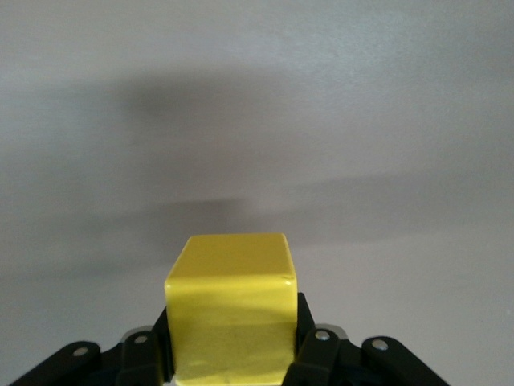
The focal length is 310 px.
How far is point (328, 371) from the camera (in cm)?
8.8
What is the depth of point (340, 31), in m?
0.193
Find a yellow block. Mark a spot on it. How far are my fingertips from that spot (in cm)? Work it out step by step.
Where the fingertips would meet: pixel (238, 307), depth ≈ 16.4 cm
Yellow block: pixel (230, 289), depth ≈ 11.5 cm
Forward = object depth - fingertip depth = 11.5 - 16.4 = -4.9 cm
Right of the fingertips ≈ 0.0 cm
Down from the fingertips ≈ -2.4 cm
Total distance = sqrt(forward^2 + right^2 + down^2) = sqrt((-4.9)^2 + 0.0^2 + (-2.4)^2) = 5.5 cm
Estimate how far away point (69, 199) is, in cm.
22.8
